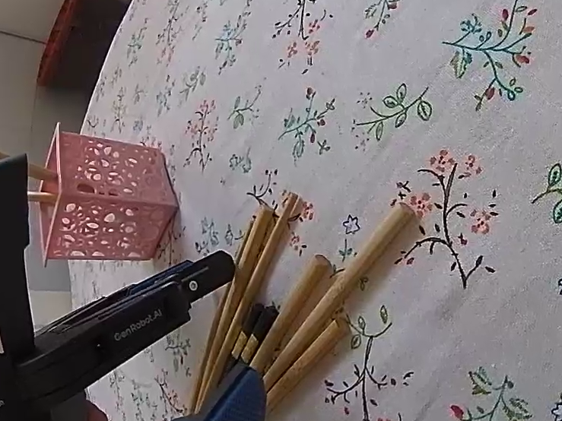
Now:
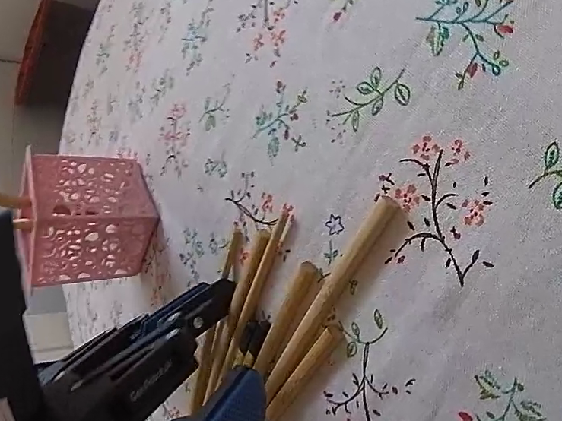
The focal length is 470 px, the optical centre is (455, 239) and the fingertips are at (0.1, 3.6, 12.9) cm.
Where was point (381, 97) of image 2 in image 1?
[405, 111]
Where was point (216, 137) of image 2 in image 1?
[243, 135]
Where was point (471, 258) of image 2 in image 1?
[474, 263]
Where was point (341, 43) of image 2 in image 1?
[370, 59]
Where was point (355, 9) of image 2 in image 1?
[387, 28]
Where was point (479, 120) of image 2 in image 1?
[492, 139]
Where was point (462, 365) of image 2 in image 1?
[458, 361]
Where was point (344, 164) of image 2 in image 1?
[365, 170]
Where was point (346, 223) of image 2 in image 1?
[363, 224]
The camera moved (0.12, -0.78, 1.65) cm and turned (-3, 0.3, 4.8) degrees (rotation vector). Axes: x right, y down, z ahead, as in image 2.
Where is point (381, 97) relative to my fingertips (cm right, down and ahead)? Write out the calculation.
Match in image 1: (405, 111)
Lens distortion: small
Without the rotation = (405, 111) rotated by (3, -0.3, -4.8) degrees = (390, 89)
Disparity in x = 390 - 381 = 9 px, too small to triangulate
Depth ~ 18.4 cm
Right of the camera ~ -3.0 cm
Down from the camera ~ -5.8 cm
Offset = (right, down, depth) - fingertips = (-3.0, -5.8, 18.4) - (0.1, 3.6, 12.9) = (-3.1, -9.4, 5.5) cm
Would closing now pinch that exact spot? no
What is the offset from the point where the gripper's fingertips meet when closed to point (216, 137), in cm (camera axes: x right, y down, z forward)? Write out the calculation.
Match in image 1: (243, 135)
Lens distortion: too large to triangulate
Depth ~ 24.6 cm
Right of the camera ~ -14.0 cm
Down from the camera ~ -6.0 cm
Offset = (right, down, depth) - fingertips = (-14.0, -6.0, 24.6) - (0.1, 3.6, 12.9) = (-14.1, -9.6, 11.7) cm
Would closing now pinch that exact spot? no
